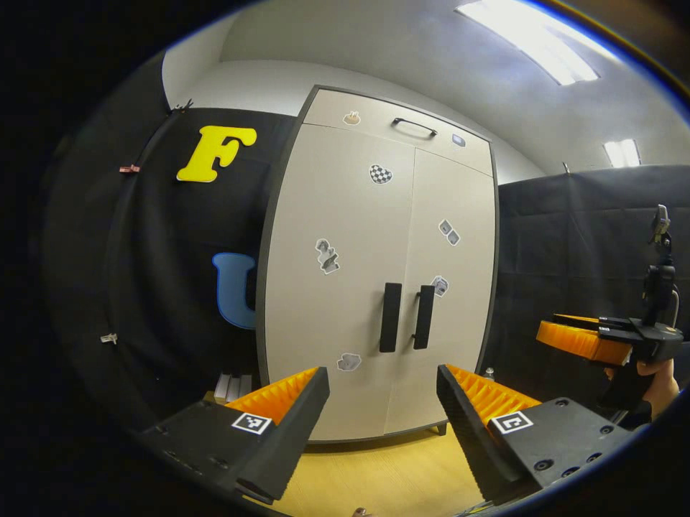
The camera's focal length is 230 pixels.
1. How much more depth does the spot at pixel (282, 204) have than the spot at pixel (503, 399)?
approx. 320 mm
2. the camera and the shoe cabinet at (356, 251) less than 200 mm apart? Reply YES or NO.
NO
3. Need to know if the black handle at (415, 127) is further from the camera than the spot at pixel (491, 417). Reply YES or NO.
YES
4. Is the spot at pixel (374, 236) more than 1000 mm from where the picture was taken? Reply YES or NO.
NO
5. Next, the distance between the shoe cabinet at (356, 251) and the black handle at (415, 127).
approx. 391 mm
6. Which of the two, the spot at pixel (514, 248) or the spot at pixel (293, 296), is further from the camera?
the spot at pixel (514, 248)
